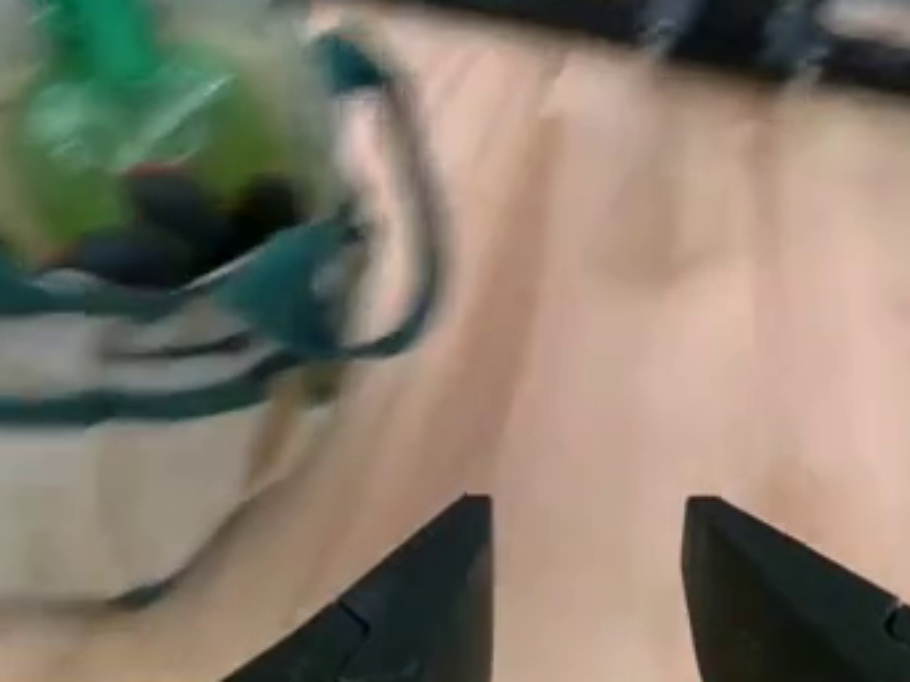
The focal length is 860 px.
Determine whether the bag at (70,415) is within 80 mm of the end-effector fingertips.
no
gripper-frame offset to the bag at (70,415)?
123 mm to the left / 23 mm down / 103 mm forward
